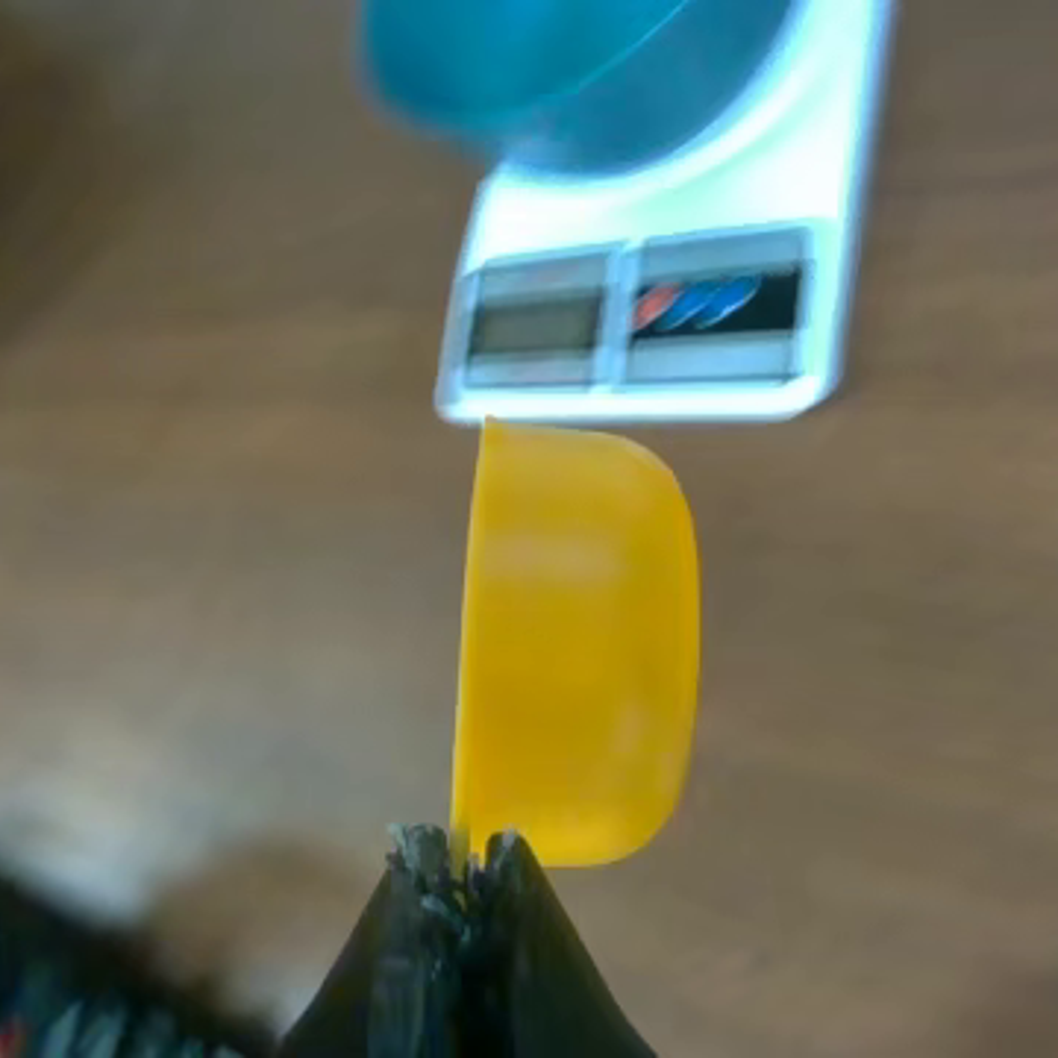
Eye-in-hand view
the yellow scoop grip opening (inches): 1.1
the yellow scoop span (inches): 2.2
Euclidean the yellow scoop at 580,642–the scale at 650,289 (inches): 10.2
